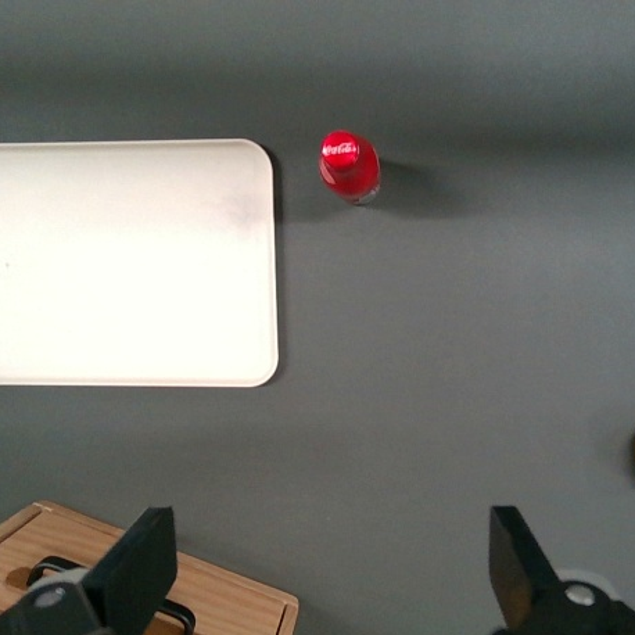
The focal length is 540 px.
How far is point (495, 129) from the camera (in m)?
0.551
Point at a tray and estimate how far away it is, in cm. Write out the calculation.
Position in the image: (104, 262)
Opposite edges: (101, 141), (105, 385)
Apparent size = √((105 − 101)² + (385 − 141)²) = 244 px
Real size ≈ 26.9 cm
Depth = focal length × real size / apparent size = 540 × 26.9 / 244 = 59.5 cm
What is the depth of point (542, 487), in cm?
61.1
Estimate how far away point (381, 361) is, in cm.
59.4
